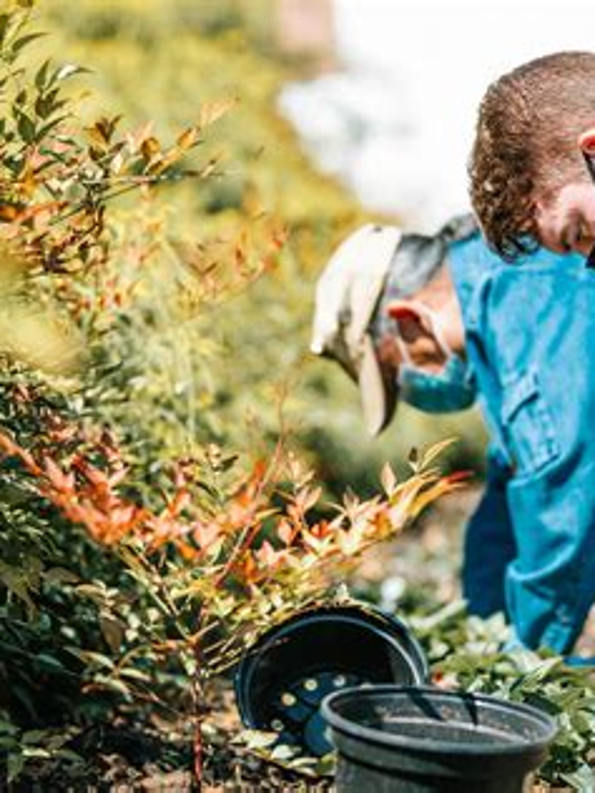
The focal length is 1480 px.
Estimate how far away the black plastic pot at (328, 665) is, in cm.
285.2
